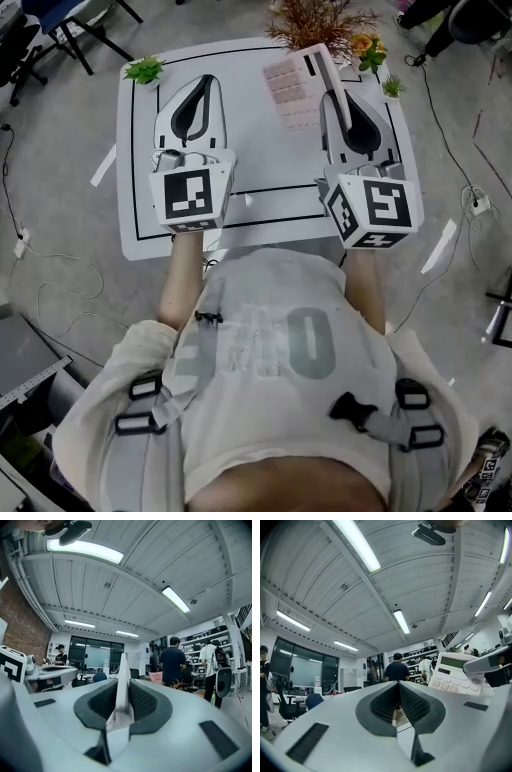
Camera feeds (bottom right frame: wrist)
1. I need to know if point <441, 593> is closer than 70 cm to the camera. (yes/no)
No.
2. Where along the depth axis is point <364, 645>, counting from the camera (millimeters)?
3575 mm.
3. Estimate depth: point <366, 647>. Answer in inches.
145 in.
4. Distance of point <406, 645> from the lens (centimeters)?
382 cm.
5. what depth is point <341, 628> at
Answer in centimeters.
247 cm.
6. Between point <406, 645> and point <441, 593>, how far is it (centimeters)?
282 cm.
